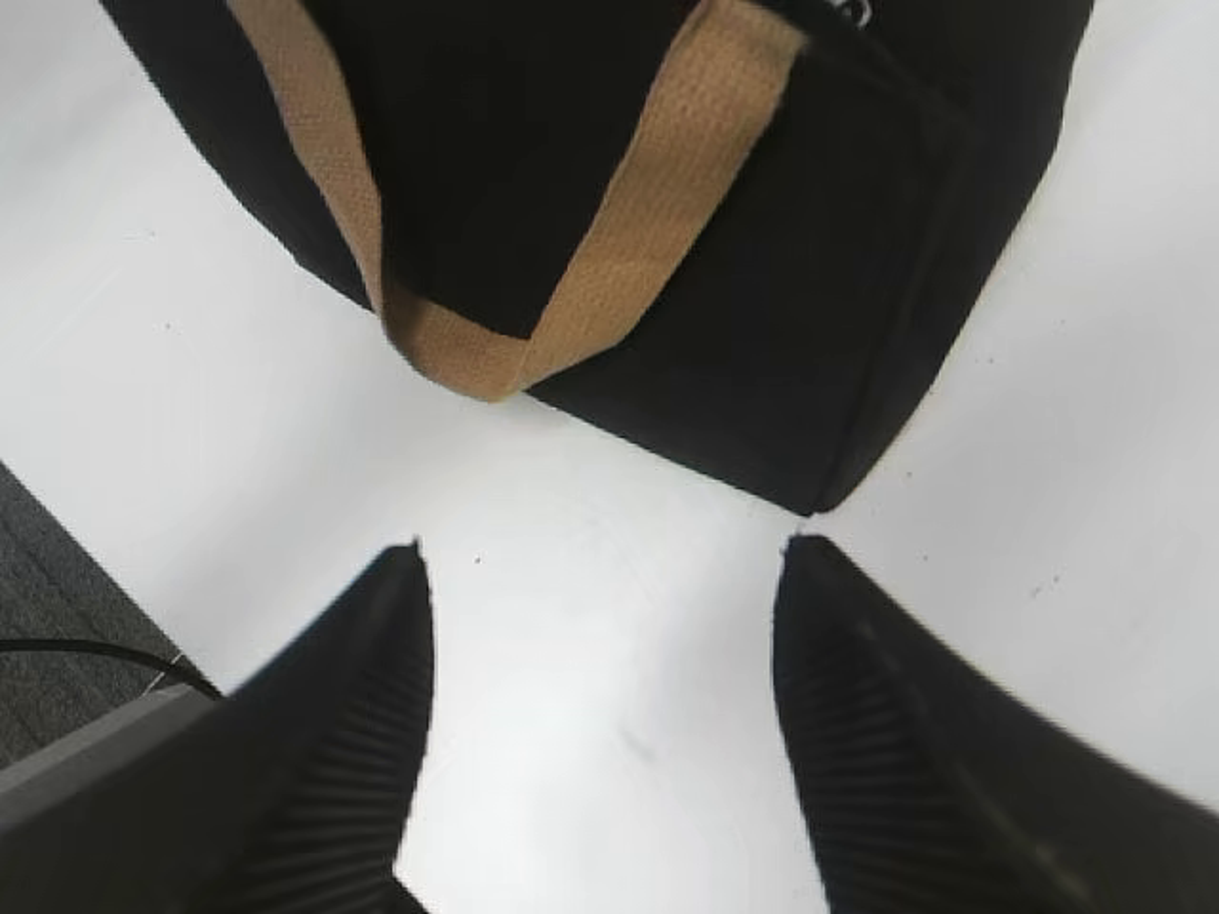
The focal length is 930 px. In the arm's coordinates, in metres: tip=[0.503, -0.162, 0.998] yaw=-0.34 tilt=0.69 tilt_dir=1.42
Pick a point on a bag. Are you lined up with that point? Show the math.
Bag: pixel (629, 212)
Spot straight below the gripper: (689, 646)
Gap right in the picture ≈ -0.004 m
Gap up in the picture ≈ 0.097 m
Picture right, in the arm's axes = (cos(yaw), sin(yaw)) = (cos(-0.34), sin(-0.34)) = (0.943, -0.333)
Picture up, in the arm's axes = (-sin(yaw), cos(yaw)) = (0.333, 0.943)
Move = gap right × picture right + gap up × picture up = -0.004 × (0.943, -0.333) + 0.097 × (0.333, 0.943) = (0.029, 0.093) m
Goal = tip + move = (0.503, -0.162) + (0.029, 0.093) = (0.532, -0.069) m
Length of the move = √(0.029² + 0.093²) = 0.097 m
Lined up (within 0.02 m)? 0.097 ≥ 0.02, so no
